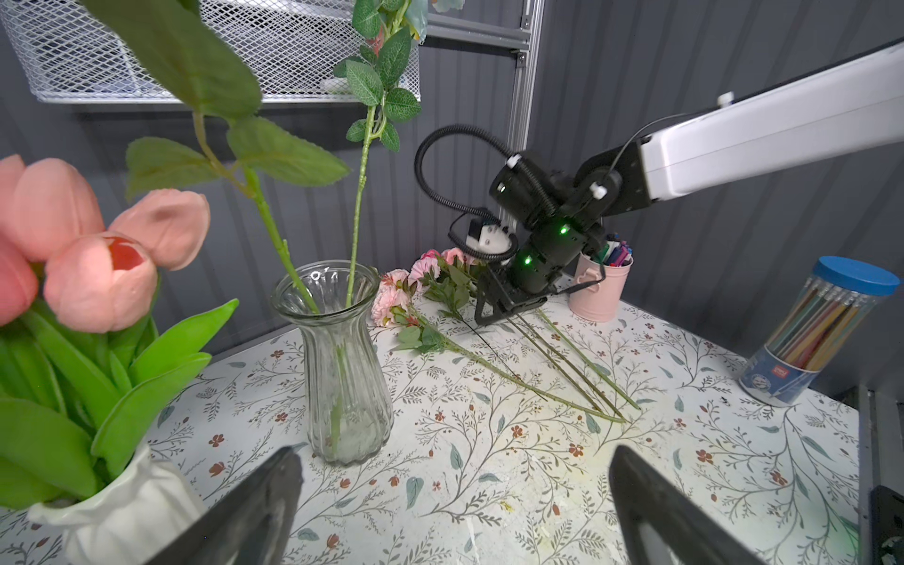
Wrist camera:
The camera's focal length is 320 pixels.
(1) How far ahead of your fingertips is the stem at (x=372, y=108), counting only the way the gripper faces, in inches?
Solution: The forward offset of the stem at (x=372, y=108) from the gripper's fingertips along the gripper's pointing direction is 11.8 in.
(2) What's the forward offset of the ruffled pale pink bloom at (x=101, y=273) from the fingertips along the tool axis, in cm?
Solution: Measured along the approach axis, the fingertips are short of the ruffled pale pink bloom at (x=101, y=273) by 5.5 cm.
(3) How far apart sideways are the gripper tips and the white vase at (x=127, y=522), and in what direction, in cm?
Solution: To line the gripper up with the white vase at (x=127, y=522), it needs to move 19.8 cm left.
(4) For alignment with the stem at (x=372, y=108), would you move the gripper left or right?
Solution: In the photo, the stem at (x=372, y=108) is found to the left of the gripper.
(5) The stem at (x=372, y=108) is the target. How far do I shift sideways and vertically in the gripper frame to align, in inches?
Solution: Aligning the claw with the stem at (x=372, y=108) in the gripper's frame takes 3.2 in left and 3.5 in up.
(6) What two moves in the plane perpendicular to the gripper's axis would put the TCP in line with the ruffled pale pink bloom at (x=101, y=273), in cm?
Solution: The sideways and vertical offset from the gripper's axis to the ruffled pale pink bloom at (x=101, y=273) is 14.4 cm left and 3.3 cm up.
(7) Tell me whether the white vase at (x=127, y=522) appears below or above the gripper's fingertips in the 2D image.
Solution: The white vase at (x=127, y=522) appears below the gripper's fingertips in the 2D image.
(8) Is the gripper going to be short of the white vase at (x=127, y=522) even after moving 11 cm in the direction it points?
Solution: no
